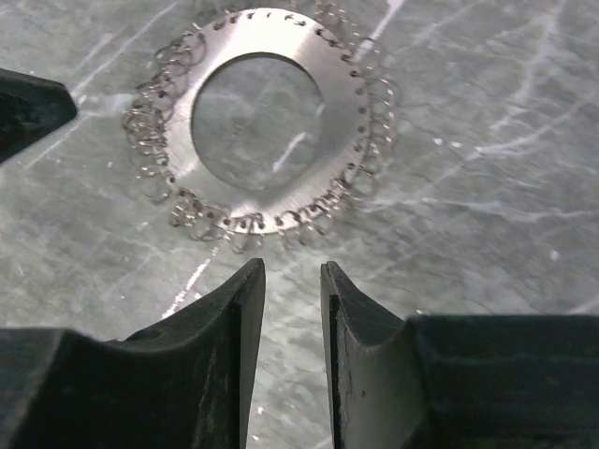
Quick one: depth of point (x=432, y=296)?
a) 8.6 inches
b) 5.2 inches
a

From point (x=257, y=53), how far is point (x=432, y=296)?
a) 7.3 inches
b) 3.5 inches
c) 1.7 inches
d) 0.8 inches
a

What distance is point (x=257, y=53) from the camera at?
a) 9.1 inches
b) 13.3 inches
a

